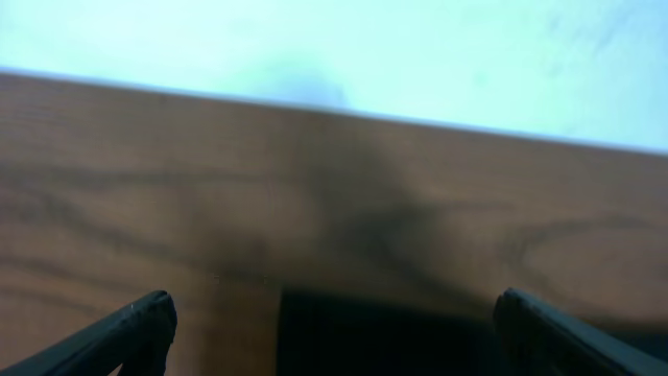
Range to the spot at pixel [430, 325]?
A) 4.4 inches
B) 7.3 inches
C) 19.5 inches
D) 11.9 inches
B
Please report the distance between the lens and the spot at pixel [80, 208].
A) 8.2 inches
B) 28.3 inches
C) 4.4 inches
D) 15.2 inches
A
From the camera's point of view, is the spot at pixel [566, 134] or the spot at pixel [426, 297] farther away?
A) the spot at pixel [426, 297]
B) the spot at pixel [566, 134]
B
Order the spot at pixel [320, 306] and the spot at pixel [396, 189] by distance to the camera: which is closest?
A) the spot at pixel [396, 189]
B) the spot at pixel [320, 306]
B
Quick one: depth of the spot at pixel [16, 272]?
A) 4.7 inches
B) 7.2 inches
C) 3.1 inches
D) 11.1 inches
B
